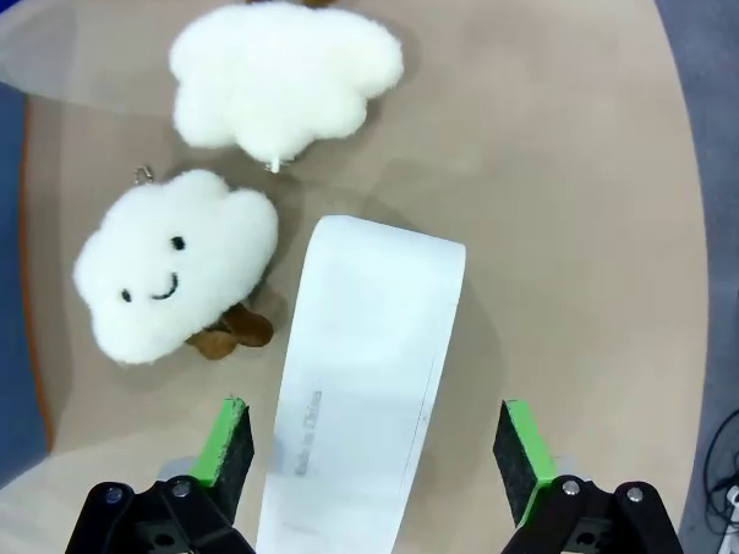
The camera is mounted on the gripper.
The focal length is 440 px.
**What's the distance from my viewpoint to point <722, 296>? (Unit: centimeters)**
79.4cm.

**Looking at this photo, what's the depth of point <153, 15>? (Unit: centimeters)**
20.7cm.

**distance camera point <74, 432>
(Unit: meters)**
0.223m.

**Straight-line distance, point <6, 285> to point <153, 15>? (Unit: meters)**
0.179m.

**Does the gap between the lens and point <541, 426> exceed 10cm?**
Yes.

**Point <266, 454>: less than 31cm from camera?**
Yes.

